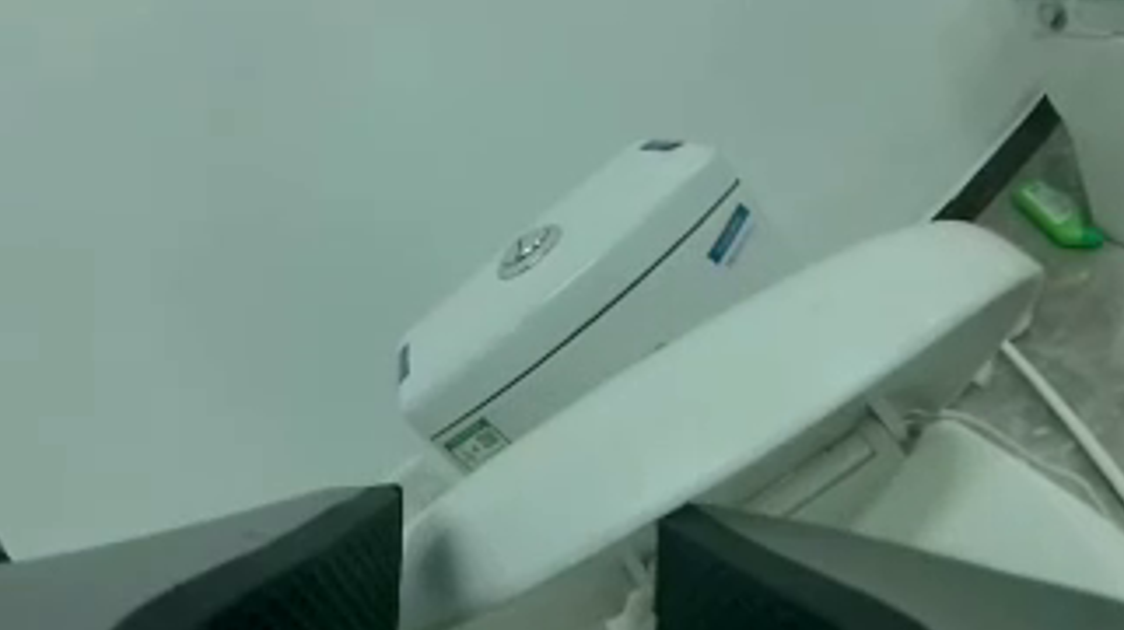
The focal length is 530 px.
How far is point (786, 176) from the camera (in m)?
0.840
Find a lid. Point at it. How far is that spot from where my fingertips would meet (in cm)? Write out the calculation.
Where the fingertips would meet: at (499, 492), depth ≈ 10.7 cm
Lid: at (607, 232), depth ≈ 40.5 cm
Forward = object depth - fingertip depth = 40.5 - 10.7 = 29.8 cm
Right of the fingertips ≈ 6.5 cm
Down from the fingertips ≈ -6.2 cm
Straight-line distance = √(forward² + right² + down²) = √(29.8² + 6.5² + (-6.2)²) = 31.1 cm
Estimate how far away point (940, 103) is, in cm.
85.7
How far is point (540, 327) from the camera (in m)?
0.384
